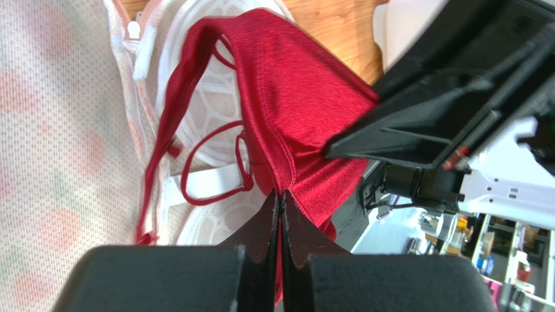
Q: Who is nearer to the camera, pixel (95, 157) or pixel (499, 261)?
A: Pixel (95, 157)
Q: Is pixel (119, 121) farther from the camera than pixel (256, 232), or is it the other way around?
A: Pixel (119, 121)
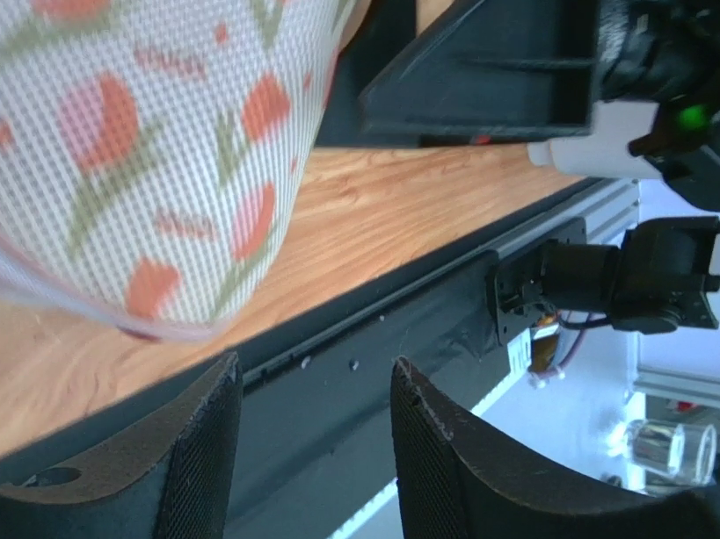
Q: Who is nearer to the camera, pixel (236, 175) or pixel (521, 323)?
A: Pixel (236, 175)
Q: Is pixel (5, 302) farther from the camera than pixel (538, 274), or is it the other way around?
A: Pixel (538, 274)
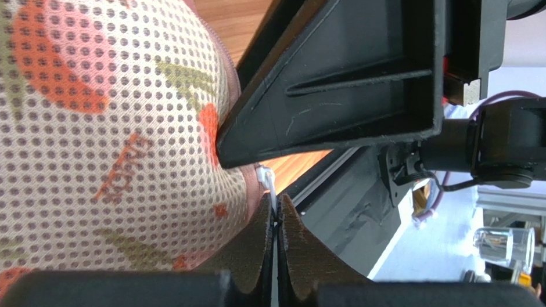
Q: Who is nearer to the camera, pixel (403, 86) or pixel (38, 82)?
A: Pixel (38, 82)
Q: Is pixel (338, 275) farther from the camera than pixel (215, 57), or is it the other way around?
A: Pixel (215, 57)
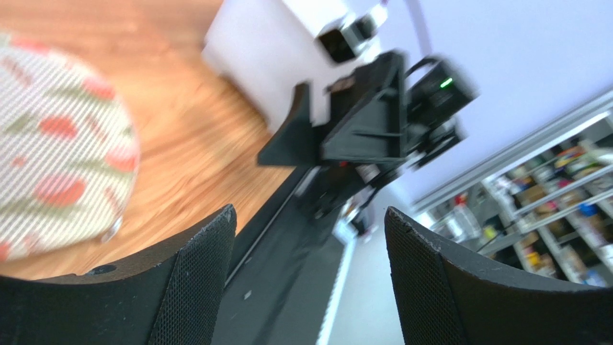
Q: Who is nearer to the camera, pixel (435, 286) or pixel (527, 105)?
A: Pixel (435, 286)
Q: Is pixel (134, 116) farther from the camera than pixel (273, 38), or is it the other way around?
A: Pixel (273, 38)
